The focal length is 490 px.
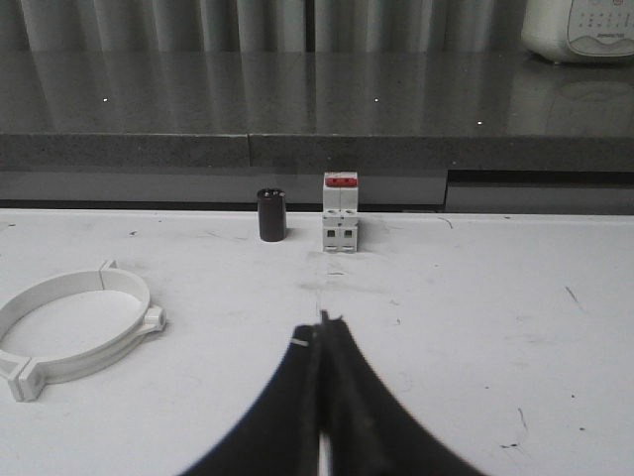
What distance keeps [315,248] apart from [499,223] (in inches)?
8.48

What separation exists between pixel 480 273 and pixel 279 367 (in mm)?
409

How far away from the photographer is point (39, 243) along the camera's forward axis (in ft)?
1.732

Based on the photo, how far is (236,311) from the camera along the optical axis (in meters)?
0.418

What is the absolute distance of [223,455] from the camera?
6.6cm

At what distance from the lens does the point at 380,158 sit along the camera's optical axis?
0.549m

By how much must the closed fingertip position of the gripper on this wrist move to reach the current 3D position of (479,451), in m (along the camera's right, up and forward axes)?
(0.096, -0.103, 0.178)

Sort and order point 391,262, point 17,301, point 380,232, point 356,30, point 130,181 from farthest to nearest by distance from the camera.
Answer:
point 356,30, point 130,181, point 380,232, point 391,262, point 17,301

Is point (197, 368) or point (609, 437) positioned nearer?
point (609, 437)

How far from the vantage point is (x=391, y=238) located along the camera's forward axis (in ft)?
1.731

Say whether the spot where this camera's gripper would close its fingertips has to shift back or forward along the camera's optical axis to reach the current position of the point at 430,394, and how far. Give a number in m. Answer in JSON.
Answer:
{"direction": "forward", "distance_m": 0.217}

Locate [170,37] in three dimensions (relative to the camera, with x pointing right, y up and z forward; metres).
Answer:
(-0.326, 0.431, 1.120)

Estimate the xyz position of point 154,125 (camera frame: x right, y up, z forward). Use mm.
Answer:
(-189, 119, 578)

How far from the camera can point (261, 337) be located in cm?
38.9

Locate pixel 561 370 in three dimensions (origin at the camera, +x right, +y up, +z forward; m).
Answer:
(0.177, -0.103, 0.353)

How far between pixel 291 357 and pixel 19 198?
63.3cm

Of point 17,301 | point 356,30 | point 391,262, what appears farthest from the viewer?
point 356,30

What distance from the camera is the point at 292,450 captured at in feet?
0.217

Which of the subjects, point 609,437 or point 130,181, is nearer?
point 609,437

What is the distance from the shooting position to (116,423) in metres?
0.316

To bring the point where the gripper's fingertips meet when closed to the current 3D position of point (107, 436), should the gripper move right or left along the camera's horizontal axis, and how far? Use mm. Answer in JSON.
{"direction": "left", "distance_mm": 132}

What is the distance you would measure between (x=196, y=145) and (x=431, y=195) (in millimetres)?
278

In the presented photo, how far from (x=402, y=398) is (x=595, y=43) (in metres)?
0.792

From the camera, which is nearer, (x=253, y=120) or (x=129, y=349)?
(x=129, y=349)

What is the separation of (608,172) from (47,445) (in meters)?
0.589

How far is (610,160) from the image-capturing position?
0.529 meters

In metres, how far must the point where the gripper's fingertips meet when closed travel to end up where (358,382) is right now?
0.032
